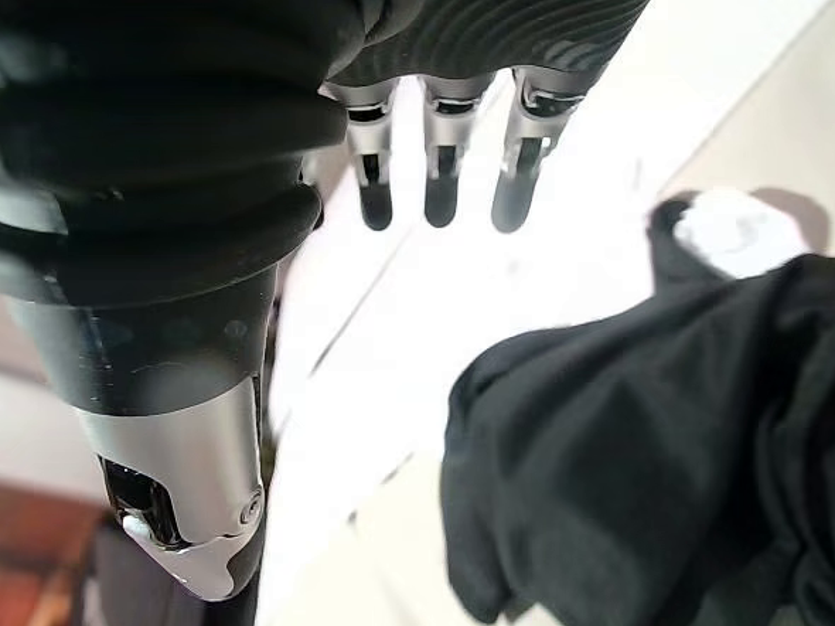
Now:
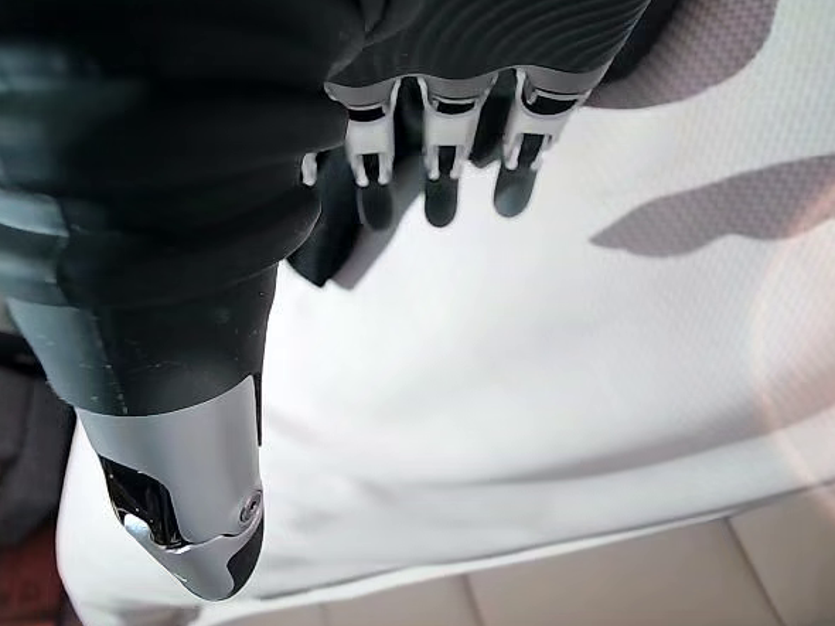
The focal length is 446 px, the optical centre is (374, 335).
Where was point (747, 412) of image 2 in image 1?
out of view
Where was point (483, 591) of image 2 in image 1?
out of view
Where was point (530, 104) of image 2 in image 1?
on the gripper
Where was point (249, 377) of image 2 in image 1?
on the gripper
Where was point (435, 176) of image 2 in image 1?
on the gripper
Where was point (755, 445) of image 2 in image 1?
out of view
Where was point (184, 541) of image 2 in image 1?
on the gripper
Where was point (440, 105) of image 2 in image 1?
on the gripper
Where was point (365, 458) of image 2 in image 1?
out of view
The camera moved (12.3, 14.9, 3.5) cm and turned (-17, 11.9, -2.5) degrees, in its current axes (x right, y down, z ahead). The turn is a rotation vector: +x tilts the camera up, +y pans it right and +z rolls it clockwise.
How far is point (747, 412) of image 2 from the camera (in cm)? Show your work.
In image 1: out of view, so can't triangulate
Estimated depth ≈ 24.2 cm
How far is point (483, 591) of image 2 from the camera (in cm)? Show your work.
In image 1: out of view, so can't triangulate
Estimated depth ≈ 42.2 cm
